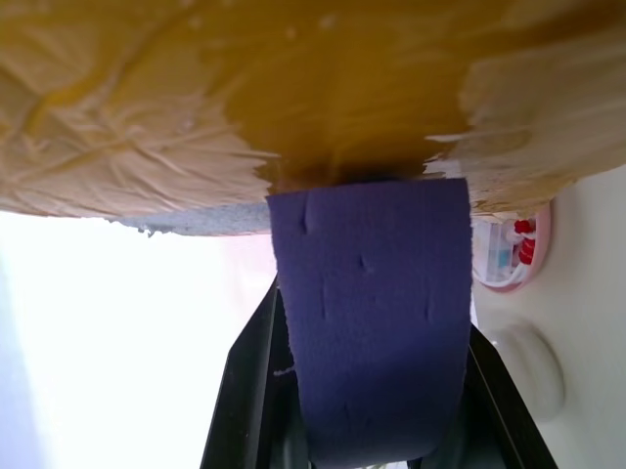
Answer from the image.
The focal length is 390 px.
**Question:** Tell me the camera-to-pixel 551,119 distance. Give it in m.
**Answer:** 0.051 metres.

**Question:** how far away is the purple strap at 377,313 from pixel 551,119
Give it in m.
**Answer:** 0.036 metres.

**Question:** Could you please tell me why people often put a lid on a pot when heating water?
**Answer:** A lid keeps the heat in, so the water boils faster.

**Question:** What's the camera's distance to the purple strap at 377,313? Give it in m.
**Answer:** 0.057 metres.

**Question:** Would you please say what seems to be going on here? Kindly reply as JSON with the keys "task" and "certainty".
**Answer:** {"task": "gripping or approaching an object covered in shiny brown tape", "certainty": "moderate"}

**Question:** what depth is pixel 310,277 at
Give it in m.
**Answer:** 0.055 metres.

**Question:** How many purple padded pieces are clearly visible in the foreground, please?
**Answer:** Just one

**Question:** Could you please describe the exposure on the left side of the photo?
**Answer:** Very bright and overexposed

